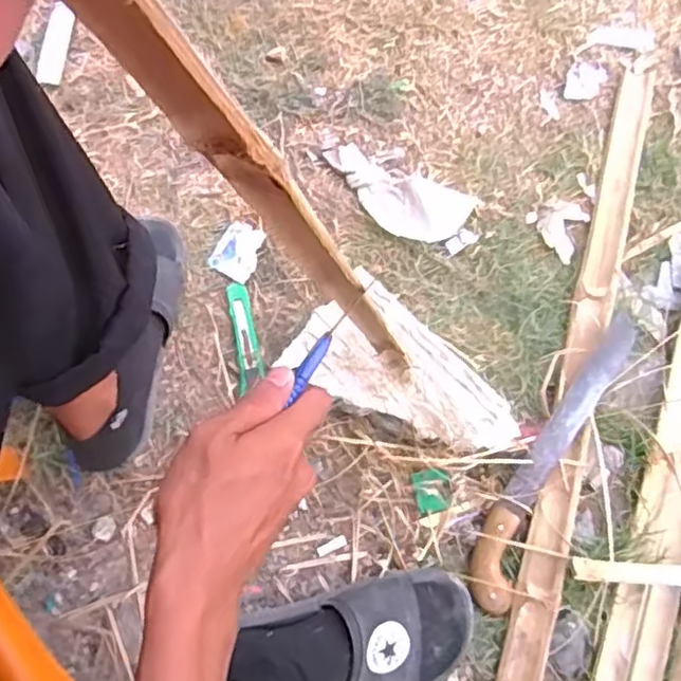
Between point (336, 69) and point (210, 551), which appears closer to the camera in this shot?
point (210, 551)

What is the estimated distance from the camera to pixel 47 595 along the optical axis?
639 mm

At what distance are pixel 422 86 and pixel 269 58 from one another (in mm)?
184

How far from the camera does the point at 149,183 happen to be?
751 millimetres

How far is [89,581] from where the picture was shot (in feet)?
2.095

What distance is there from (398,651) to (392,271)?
0.372 metres

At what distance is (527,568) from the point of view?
65.2 cm

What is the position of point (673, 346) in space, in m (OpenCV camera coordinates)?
(0.350, 0.006, 0.711)

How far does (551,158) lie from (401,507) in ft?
1.430

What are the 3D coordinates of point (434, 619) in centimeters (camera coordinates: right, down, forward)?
(8.4, 25.0, 60.7)

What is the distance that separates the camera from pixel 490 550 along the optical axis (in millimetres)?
644

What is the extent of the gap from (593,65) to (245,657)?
757mm

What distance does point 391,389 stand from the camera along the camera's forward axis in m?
0.645

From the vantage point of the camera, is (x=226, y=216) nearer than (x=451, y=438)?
No

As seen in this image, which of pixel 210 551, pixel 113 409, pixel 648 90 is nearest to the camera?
pixel 210 551

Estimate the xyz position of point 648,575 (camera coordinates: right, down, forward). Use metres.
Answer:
(0.279, 0.213, 0.611)

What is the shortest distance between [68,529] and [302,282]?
0.338 meters

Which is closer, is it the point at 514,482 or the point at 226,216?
the point at 514,482

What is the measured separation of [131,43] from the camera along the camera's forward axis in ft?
0.602

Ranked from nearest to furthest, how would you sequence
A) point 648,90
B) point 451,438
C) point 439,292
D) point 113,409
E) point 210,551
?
1. point 210,551
2. point 113,409
3. point 451,438
4. point 439,292
5. point 648,90

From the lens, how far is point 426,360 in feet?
2.142

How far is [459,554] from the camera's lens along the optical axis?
0.663 m

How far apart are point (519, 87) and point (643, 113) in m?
0.150
